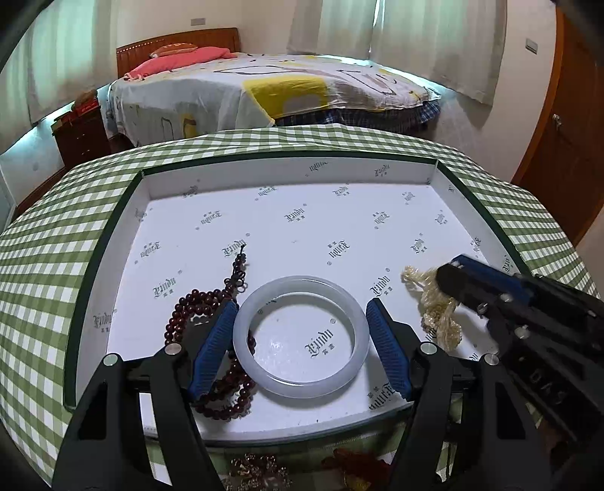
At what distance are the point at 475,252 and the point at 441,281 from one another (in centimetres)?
11.0

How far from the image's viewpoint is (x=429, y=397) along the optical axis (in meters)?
0.050

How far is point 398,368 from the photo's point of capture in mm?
70

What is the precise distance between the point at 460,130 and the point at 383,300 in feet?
5.385

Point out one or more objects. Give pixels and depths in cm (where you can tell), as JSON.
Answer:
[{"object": "dark red bead string", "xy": [189, 306]}, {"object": "green checked tablecloth", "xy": [45, 264]}, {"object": "white translucent bangle", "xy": [302, 284]}, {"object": "bed", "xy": [302, 90], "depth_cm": 41.2}, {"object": "white tray", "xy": [287, 155], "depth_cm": 20.6}]

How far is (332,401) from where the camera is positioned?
0.102m

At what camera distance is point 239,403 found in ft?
0.307

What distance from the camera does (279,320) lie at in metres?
0.133

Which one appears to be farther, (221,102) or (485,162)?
(485,162)

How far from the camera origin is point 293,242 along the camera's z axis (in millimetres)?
175

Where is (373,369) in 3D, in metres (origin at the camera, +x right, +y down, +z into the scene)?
(0.040, 0.071, 0.114)

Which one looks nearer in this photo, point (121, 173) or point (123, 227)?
point (123, 227)

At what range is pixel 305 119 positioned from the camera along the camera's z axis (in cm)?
46.2

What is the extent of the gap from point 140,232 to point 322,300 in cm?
16.5

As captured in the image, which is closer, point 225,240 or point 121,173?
point 225,240

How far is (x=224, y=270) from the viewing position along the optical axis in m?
0.153

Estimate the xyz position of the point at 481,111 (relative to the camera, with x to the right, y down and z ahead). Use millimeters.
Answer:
(1151, -848, 977)

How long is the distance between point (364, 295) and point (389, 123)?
2.928ft
